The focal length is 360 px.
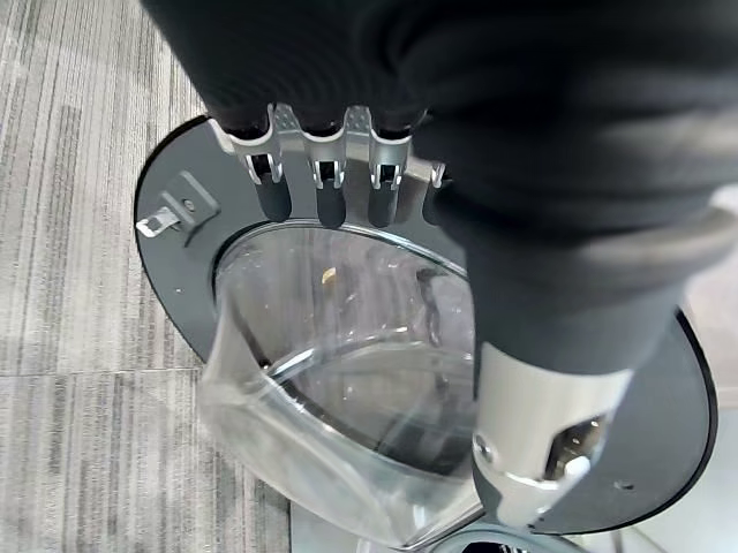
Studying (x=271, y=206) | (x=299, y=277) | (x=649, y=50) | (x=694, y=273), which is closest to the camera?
(x=649, y=50)

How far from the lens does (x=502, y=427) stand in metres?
0.09

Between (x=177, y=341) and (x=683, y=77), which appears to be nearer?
(x=683, y=77)

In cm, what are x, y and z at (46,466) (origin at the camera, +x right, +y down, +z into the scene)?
(-41.8, 21.3, 45.6)

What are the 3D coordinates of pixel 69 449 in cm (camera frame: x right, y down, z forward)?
(-40.3, 20.0, 47.5)

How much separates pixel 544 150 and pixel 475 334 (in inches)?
1.83

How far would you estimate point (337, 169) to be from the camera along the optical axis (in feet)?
0.45

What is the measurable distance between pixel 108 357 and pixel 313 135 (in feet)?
1.84

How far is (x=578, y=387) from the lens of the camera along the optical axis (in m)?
0.08

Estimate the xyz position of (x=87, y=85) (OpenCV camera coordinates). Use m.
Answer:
(-0.470, -0.348, 0.583)

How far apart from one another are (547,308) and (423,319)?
18.8cm

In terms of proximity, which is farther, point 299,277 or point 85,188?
point 85,188

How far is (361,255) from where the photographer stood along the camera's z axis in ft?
0.63

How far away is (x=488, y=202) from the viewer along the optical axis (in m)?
0.06

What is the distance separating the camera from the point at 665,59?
40 millimetres

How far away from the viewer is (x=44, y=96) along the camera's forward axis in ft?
1.76

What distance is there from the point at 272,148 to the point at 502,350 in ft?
0.32

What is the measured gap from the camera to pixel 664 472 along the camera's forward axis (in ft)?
0.68

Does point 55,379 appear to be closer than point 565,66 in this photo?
No

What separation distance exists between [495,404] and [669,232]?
53mm

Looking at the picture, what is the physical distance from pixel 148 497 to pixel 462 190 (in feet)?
2.15

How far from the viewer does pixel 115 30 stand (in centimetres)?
63.1

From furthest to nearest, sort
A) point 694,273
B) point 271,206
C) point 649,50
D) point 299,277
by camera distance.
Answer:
point 299,277 → point 271,206 → point 694,273 → point 649,50
